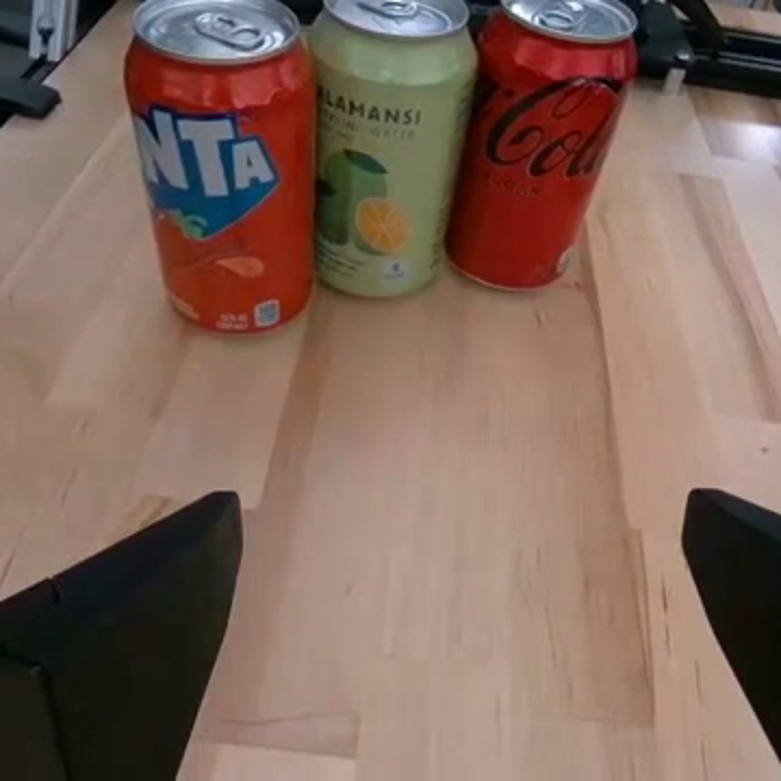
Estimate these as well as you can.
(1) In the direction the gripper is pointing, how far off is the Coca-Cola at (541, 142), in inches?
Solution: 8.1 in
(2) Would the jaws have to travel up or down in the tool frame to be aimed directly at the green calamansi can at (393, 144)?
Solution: up
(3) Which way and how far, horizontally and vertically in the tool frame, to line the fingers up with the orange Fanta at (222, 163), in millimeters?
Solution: left 73 mm, then up 46 mm
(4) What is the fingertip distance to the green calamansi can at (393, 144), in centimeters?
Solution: 19.8 cm
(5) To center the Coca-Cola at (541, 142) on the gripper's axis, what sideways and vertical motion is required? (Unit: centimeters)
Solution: right 4.4 cm, then up 5.2 cm
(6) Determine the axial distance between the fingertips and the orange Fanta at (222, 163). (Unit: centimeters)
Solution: 15.6 cm
